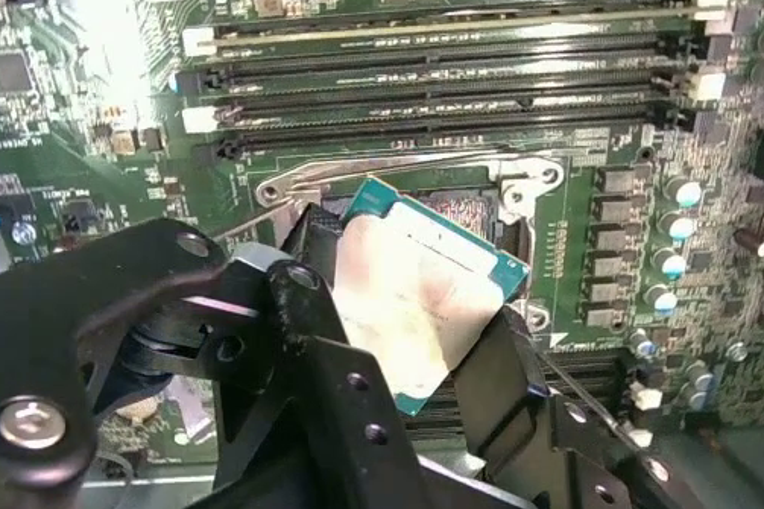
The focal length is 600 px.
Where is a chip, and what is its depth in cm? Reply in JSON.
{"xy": [9, 76], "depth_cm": 18.3}
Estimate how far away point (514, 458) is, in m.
0.121
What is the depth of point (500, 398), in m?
0.136
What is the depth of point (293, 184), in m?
0.200
